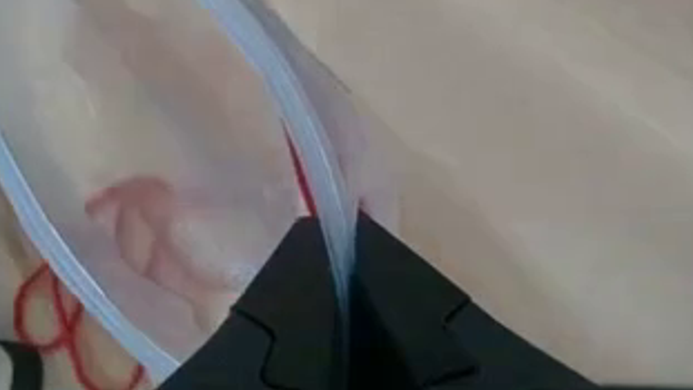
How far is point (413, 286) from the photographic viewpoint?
8.0 centimetres

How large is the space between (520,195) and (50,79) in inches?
8.31

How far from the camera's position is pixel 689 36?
0.722 ft

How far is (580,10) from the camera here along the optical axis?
23.4cm

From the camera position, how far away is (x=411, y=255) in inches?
3.51

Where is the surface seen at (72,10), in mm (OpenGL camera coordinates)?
(-127, 85, -316)

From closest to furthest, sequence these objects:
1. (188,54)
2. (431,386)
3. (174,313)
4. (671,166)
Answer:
(431,386), (671,166), (174,313), (188,54)

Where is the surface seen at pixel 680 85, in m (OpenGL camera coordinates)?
(0.095, 0.032, -0.218)

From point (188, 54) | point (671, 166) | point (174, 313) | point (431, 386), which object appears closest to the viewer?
point (431, 386)

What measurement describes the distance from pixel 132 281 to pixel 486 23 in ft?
0.53

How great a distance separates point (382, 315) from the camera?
74mm

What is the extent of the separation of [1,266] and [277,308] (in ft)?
0.89

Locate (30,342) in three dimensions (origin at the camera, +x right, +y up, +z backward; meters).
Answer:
(-0.129, -0.060, -0.287)

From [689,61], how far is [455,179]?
0.07 m

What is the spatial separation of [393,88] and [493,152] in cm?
4.2

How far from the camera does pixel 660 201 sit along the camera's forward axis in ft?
0.70

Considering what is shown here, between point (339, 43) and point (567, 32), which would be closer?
point (567, 32)

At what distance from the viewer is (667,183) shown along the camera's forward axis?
214mm

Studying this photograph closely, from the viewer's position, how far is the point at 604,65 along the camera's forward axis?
8.94 inches

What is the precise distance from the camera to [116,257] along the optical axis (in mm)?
280

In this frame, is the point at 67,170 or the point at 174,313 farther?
the point at 67,170

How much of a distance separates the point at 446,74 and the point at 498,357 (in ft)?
0.62

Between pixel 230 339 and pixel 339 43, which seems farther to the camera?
pixel 339 43
